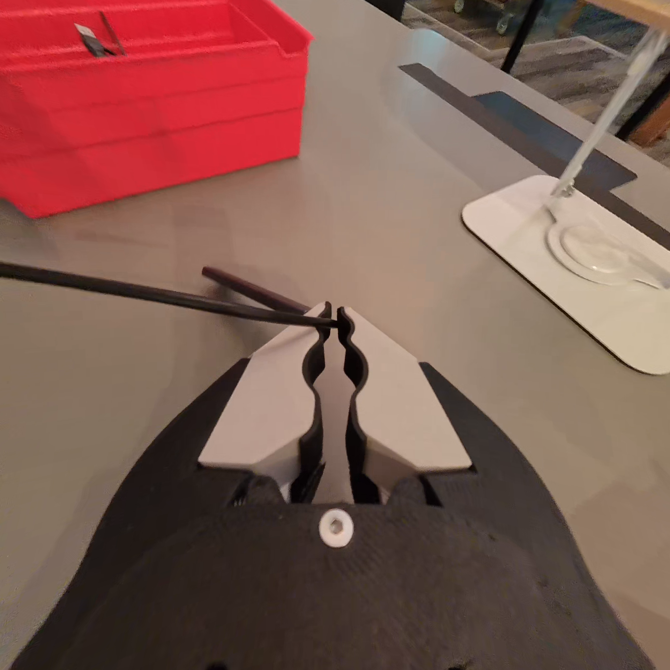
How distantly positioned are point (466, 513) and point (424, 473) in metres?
0.01

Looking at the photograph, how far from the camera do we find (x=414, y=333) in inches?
8.97

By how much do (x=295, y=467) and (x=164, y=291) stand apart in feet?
0.24

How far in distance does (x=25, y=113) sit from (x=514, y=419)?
1.312ft

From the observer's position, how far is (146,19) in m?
0.31

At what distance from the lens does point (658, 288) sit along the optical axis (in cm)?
26.6

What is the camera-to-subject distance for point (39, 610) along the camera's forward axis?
134mm

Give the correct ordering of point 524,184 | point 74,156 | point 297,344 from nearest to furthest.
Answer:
point 297,344 < point 74,156 < point 524,184

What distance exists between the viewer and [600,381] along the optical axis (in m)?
0.22

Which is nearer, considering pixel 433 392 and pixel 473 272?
pixel 433 392

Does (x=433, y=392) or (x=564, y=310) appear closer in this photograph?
(x=433, y=392)

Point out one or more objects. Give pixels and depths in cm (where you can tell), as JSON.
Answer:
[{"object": "black cable", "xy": [145, 291]}, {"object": "table", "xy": [362, 181], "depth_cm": 31.9}]

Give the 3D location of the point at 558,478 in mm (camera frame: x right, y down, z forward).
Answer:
(145, 93, 182)

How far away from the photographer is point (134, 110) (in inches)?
8.68

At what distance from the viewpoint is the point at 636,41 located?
290.1 cm

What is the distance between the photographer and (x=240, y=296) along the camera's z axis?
23.2cm

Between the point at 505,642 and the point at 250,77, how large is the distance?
34.4 centimetres

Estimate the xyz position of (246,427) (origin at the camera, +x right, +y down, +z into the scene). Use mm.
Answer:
(-23, 24, 72)
